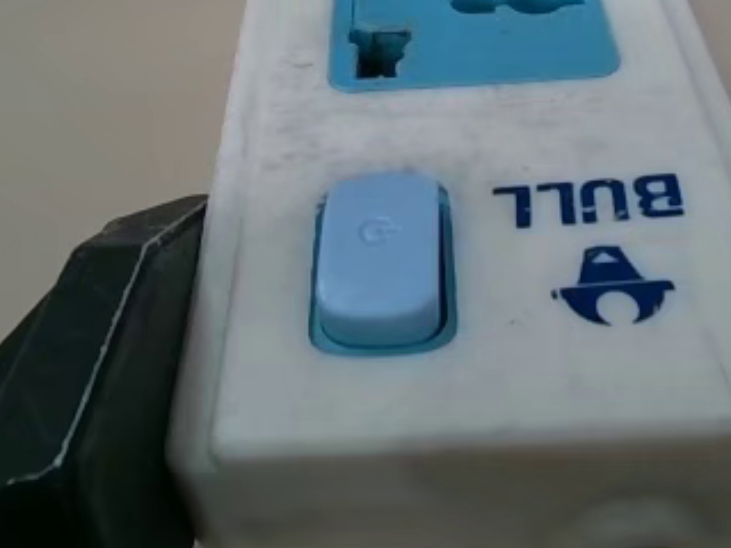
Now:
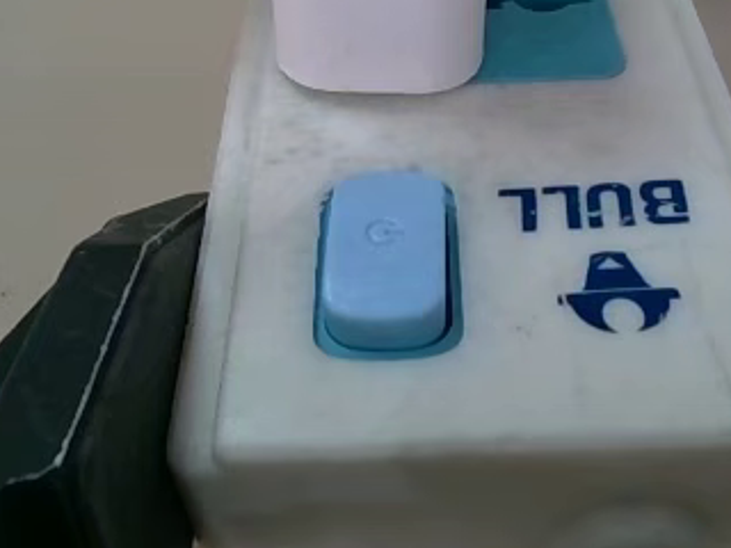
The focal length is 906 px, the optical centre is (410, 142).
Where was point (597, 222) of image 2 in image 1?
[591, 217]
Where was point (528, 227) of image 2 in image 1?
[522, 223]
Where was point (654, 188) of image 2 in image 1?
[648, 182]
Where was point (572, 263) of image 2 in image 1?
[566, 258]
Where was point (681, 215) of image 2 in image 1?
[676, 209]
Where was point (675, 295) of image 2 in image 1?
[669, 287]
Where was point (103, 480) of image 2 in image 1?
on the gripper
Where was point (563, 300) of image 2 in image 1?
[557, 294]
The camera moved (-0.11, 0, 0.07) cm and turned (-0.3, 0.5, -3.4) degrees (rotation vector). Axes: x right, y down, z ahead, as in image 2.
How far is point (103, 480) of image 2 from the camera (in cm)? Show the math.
Match in image 1: it moves with the camera, so can't triangulate
Estimated depth ≈ 6.2 cm
